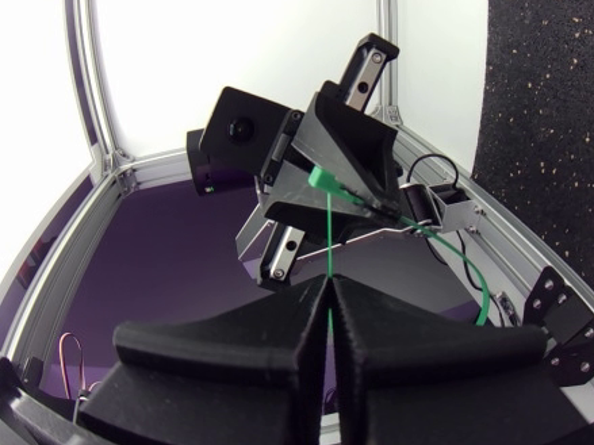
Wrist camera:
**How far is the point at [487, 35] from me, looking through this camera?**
It's about 32.4cm away.

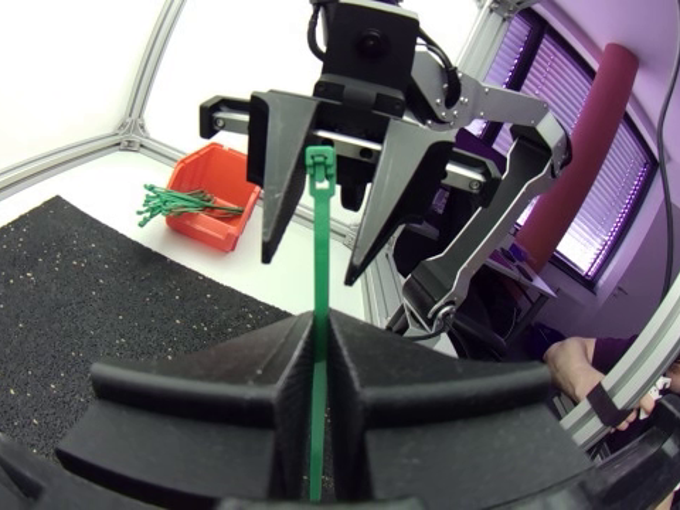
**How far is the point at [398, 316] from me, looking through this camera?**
It's about 49.7cm away.

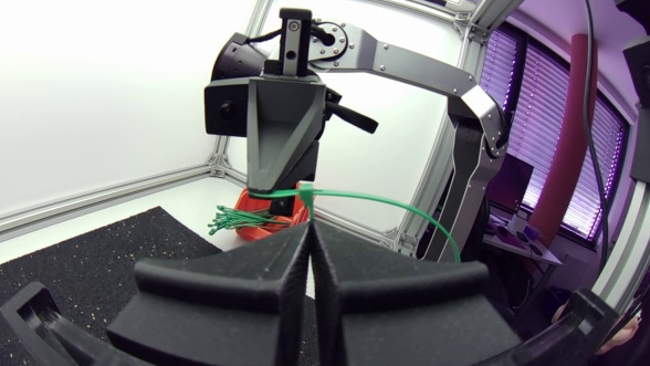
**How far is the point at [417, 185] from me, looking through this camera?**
It's about 75.2cm away.

